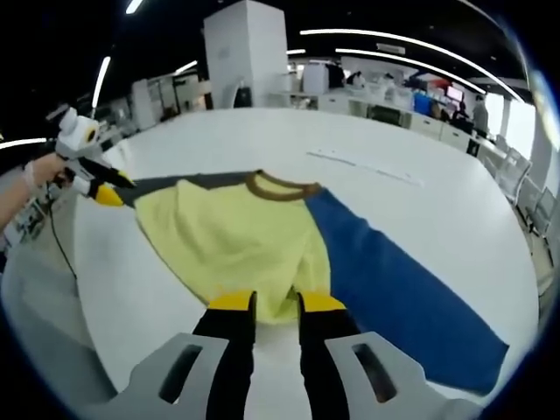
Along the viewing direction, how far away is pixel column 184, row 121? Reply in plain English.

The camera's distance to pixel column 184, row 121 comes out to 1149 mm.

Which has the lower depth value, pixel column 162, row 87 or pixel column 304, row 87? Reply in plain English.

Between pixel column 162, row 87 and pixel column 304, row 87, the lens is nearest to pixel column 304, row 87.

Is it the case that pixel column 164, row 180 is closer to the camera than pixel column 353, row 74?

yes

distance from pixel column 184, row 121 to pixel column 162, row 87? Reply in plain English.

Going straight from pixel column 184, row 121 to pixel column 162, row 87 covers 5544 mm.

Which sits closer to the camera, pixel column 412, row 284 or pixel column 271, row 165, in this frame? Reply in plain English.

Between pixel column 412, row 284 and pixel column 271, row 165, the one that comes first in depth is pixel column 412, row 284.

